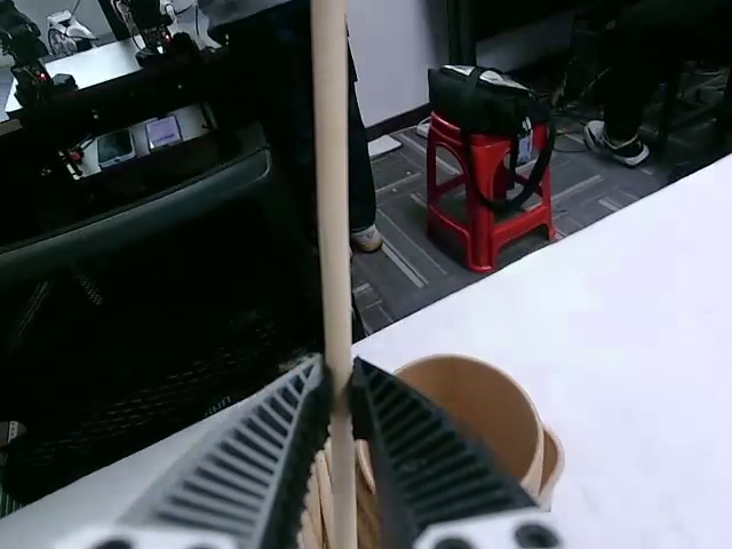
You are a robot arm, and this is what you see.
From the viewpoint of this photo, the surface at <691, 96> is 191.5 centimeters away.
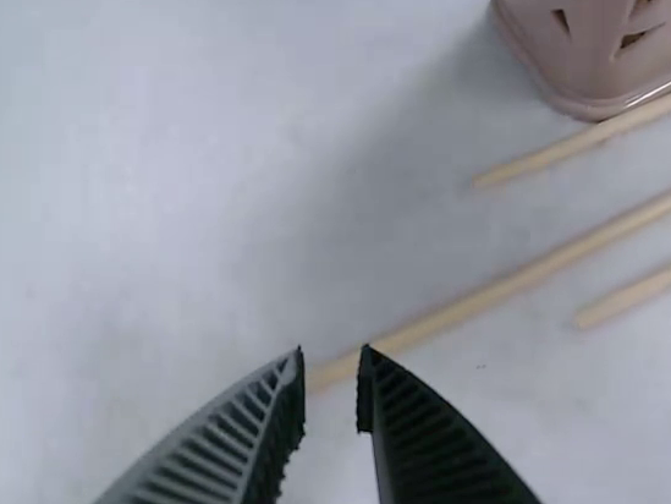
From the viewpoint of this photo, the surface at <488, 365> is 15.3 centimeters away.
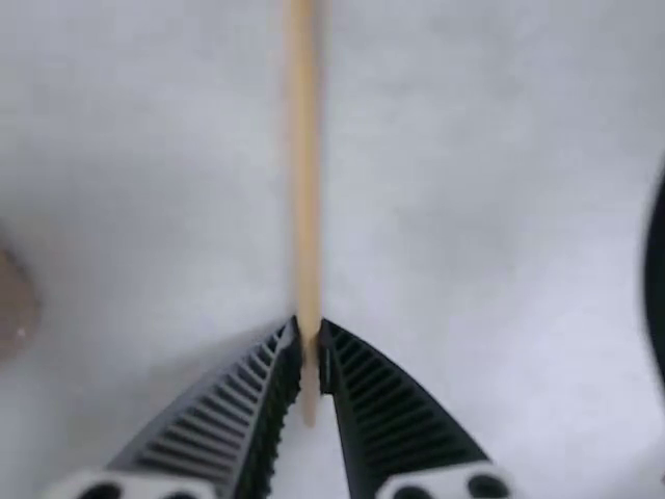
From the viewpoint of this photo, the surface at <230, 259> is 10.7 centimeters away.
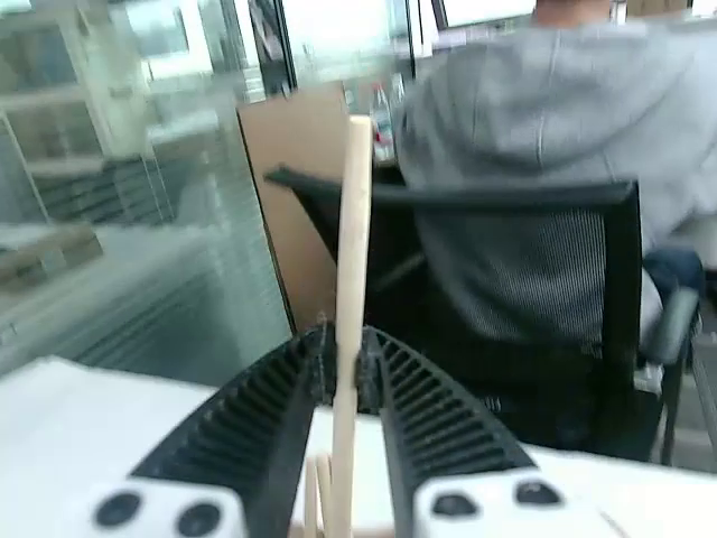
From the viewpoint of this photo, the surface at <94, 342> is 90.2 centimeters away.
